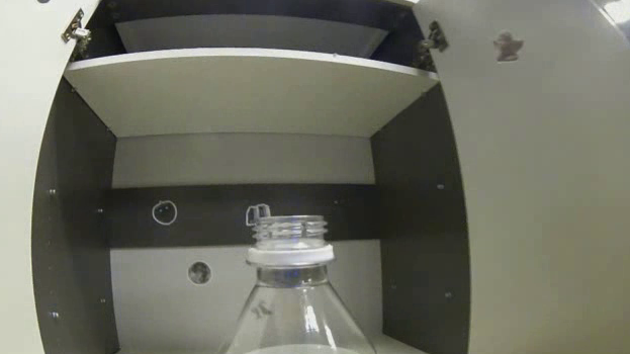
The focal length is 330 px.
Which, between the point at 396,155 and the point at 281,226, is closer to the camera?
the point at 281,226

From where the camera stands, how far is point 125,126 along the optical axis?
0.50 m

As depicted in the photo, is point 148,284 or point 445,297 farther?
point 148,284

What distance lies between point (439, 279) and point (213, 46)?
1.929 feet

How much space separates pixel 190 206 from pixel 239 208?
8.7cm

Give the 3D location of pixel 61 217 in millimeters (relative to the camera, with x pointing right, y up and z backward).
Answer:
(-310, -40, -306)

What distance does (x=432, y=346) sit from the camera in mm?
392

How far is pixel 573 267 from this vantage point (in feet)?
0.65

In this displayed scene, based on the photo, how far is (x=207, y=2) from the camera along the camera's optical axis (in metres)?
0.42

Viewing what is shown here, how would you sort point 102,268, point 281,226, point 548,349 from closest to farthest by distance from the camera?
point 281,226 → point 548,349 → point 102,268

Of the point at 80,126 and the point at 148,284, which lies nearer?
the point at 80,126

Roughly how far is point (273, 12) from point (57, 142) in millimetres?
384

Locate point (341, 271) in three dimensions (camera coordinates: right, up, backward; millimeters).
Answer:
(49, -194, -564)

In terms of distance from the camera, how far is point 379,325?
54.7cm

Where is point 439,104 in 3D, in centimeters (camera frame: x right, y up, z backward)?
(17.4, 12.2, -42.6)

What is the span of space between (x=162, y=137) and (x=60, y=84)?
0.28 meters

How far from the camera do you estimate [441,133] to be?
0.42 meters

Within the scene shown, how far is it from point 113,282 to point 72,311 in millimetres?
173

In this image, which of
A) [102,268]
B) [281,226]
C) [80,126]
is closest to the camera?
[281,226]

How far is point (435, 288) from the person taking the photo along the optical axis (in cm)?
41.4

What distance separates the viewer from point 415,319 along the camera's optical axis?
45.0 cm

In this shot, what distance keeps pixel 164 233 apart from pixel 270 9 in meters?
0.46

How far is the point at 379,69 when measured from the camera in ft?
1.36
